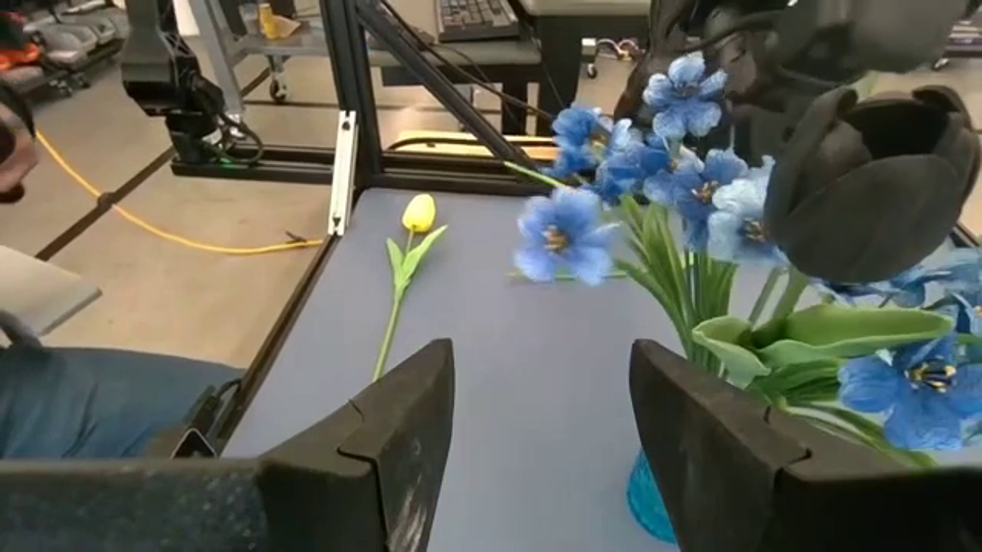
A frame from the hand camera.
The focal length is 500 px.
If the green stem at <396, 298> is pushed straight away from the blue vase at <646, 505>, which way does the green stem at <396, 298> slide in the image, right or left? Left.
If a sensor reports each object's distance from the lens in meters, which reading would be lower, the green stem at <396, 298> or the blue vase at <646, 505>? The blue vase.
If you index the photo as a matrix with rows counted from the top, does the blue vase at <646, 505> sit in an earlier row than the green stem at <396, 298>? No.
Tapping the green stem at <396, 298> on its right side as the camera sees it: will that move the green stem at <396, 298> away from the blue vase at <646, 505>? Yes.
